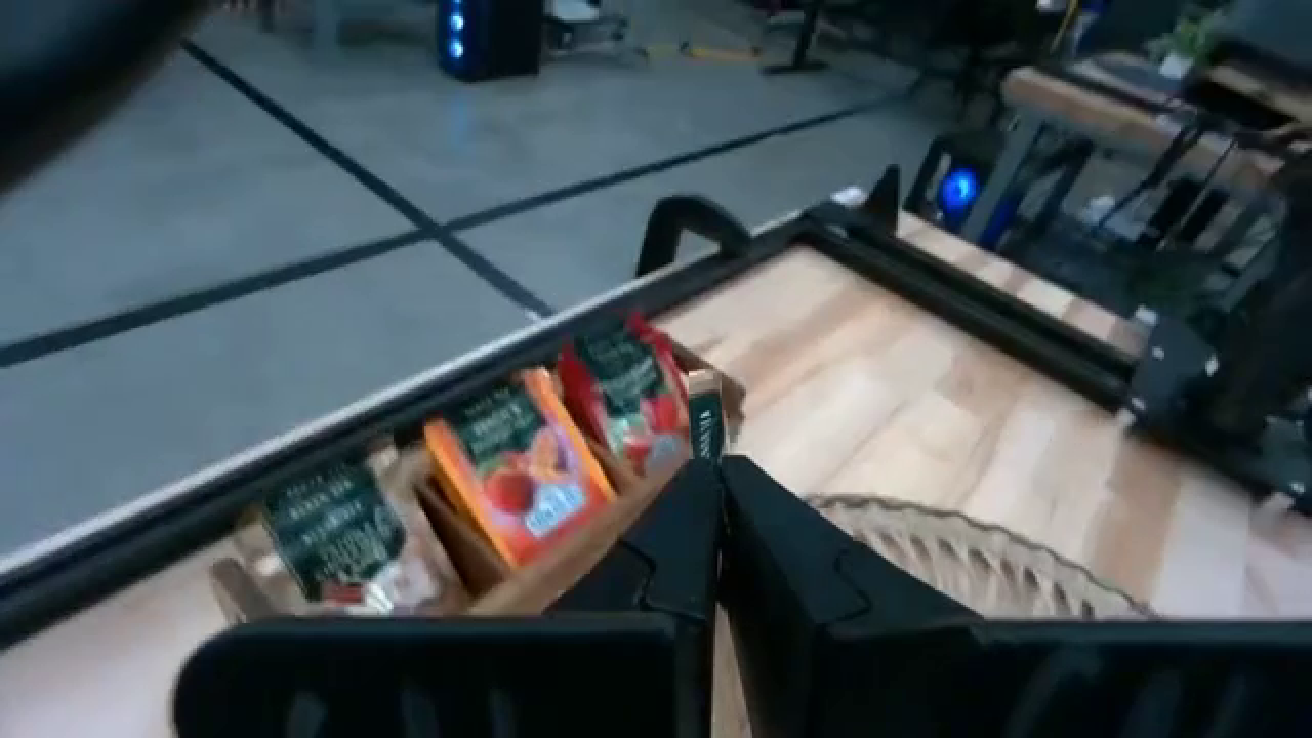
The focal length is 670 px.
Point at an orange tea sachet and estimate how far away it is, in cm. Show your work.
Location: (521, 478)
Endpoints: (477, 397), (556, 541)
Size in the image = sqrt((556 - 477)^2 + (541 - 397)^2) = 164 px
Real size ≈ 7.3 cm
Distance = focal length * real size / size in the image = 670 * 7.3 / 164 = 29.8 cm
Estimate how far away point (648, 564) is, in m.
0.069
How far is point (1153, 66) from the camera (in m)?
1.929
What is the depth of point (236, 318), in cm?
161.6
